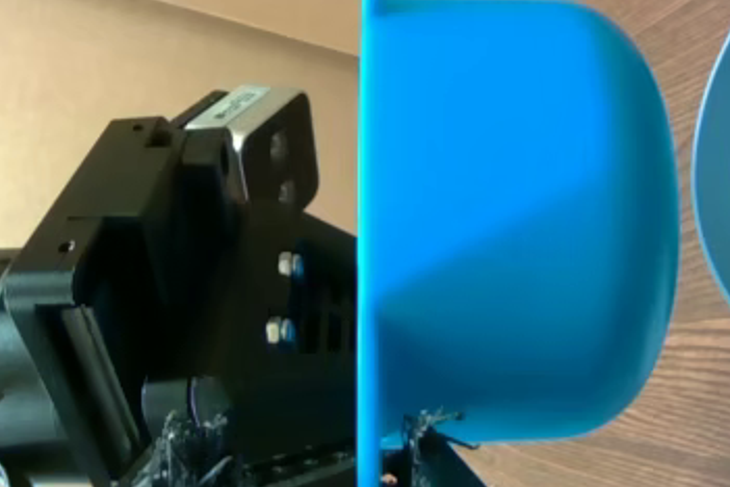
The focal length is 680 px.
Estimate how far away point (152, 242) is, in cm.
12.9
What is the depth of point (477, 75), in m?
0.092
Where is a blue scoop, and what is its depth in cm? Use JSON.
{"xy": [520, 215], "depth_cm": 8.7}
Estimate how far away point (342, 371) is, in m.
0.127
